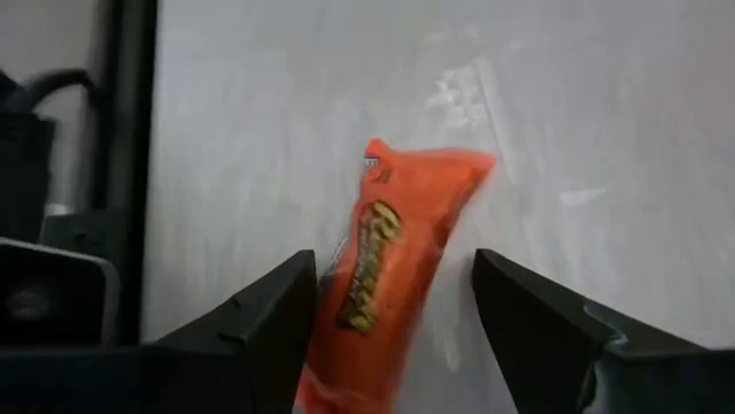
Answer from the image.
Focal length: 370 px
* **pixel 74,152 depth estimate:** 13cm
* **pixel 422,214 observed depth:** 10cm
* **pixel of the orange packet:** 385,276
